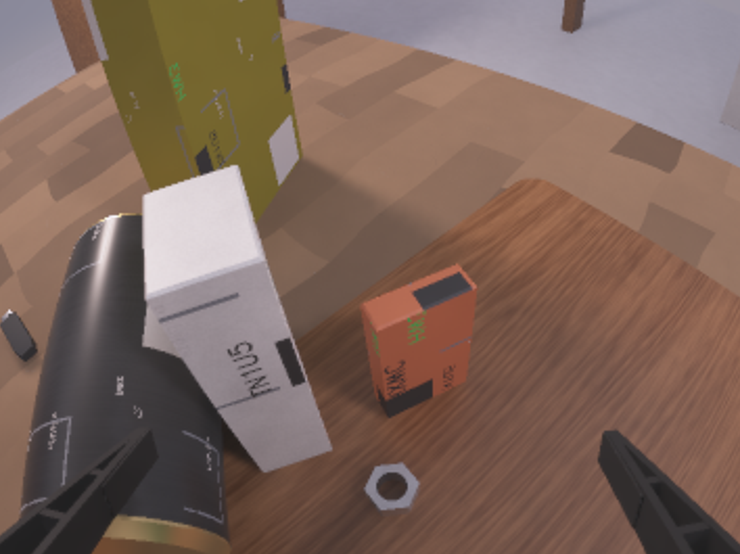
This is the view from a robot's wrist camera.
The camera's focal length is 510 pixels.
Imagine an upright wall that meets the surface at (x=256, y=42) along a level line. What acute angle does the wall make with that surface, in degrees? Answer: 0°
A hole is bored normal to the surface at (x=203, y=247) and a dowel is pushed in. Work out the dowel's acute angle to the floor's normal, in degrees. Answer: 0°
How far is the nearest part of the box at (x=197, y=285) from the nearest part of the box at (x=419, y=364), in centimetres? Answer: 2.3 centimetres
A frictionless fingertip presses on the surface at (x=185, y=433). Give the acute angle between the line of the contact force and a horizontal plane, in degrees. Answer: 29°
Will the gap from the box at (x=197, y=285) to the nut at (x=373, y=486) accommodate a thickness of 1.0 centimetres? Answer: Yes
